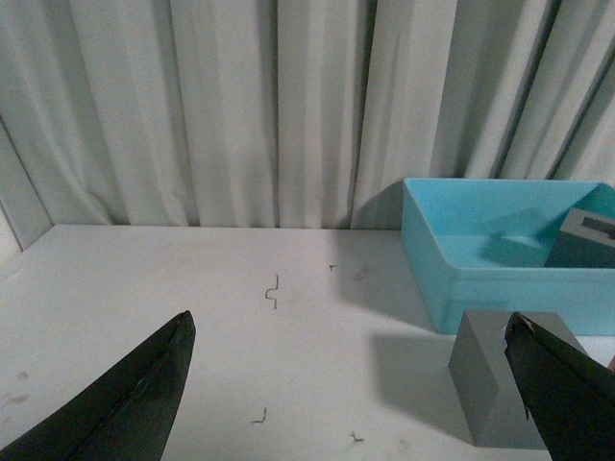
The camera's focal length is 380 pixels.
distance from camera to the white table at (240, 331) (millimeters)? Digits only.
452
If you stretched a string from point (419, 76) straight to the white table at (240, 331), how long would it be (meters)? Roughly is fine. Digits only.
0.39
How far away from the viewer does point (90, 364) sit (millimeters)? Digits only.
410
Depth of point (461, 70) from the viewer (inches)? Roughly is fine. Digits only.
20
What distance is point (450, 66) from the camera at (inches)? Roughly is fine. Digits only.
20
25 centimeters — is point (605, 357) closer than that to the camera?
No.
